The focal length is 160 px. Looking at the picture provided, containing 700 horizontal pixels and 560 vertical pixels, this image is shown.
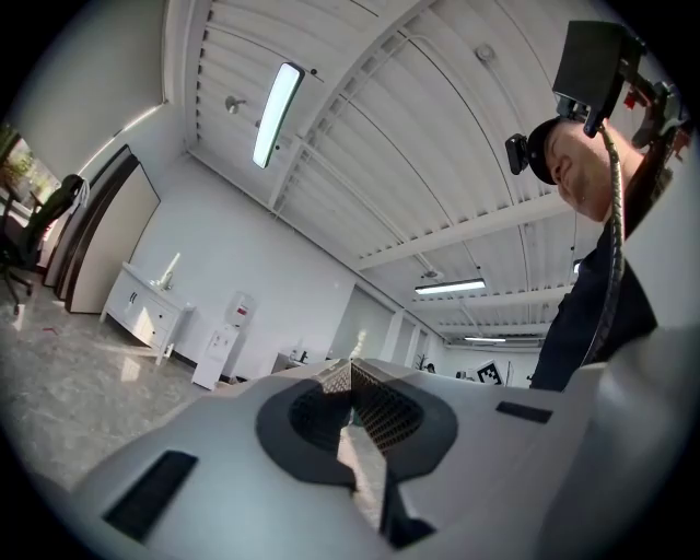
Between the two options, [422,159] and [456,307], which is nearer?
[422,159]

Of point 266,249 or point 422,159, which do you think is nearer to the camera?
point 422,159

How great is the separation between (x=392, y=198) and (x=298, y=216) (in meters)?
1.736

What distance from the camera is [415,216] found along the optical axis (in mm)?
1993

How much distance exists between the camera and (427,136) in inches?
44.45

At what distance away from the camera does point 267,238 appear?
2636 millimetres

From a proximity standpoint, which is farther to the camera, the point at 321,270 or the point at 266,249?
the point at 321,270

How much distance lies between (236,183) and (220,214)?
0.604 metres

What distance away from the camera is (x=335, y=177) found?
1905mm

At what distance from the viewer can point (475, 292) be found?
2850mm

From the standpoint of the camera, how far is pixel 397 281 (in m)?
3.585

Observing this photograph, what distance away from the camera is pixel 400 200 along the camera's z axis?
73.66 inches

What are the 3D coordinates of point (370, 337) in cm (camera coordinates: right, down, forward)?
(46.2, 139.5, 377.5)

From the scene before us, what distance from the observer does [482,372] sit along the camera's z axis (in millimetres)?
275

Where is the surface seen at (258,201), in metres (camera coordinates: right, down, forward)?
(-1.578, -1.325, 2.460)

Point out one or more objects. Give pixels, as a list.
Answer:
- cabinet (148,311)

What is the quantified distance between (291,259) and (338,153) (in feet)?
6.196

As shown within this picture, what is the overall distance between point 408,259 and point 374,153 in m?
1.820
